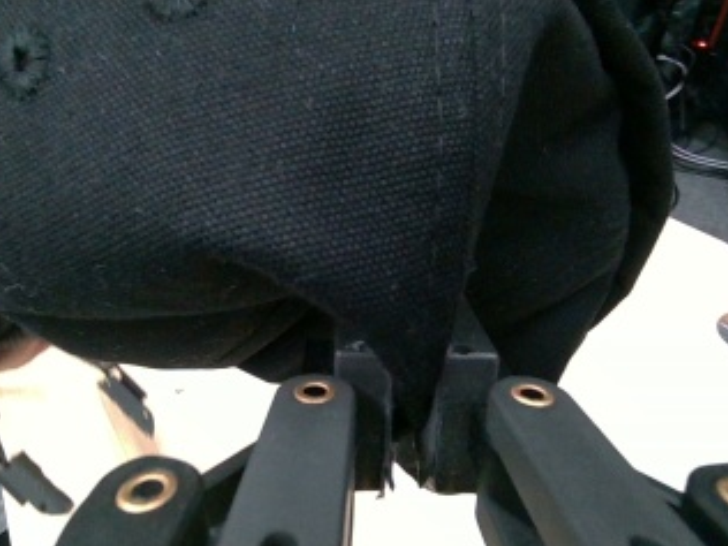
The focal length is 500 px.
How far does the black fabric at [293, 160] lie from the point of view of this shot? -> About 6.0 centimetres
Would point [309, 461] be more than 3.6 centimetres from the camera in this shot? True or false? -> True
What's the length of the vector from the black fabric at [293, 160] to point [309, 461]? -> About 3.6 centimetres
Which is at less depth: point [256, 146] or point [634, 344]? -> Point [256, 146]
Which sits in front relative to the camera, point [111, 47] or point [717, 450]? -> Point [111, 47]
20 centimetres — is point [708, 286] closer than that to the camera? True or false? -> False
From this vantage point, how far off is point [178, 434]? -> About 37.4 centimetres
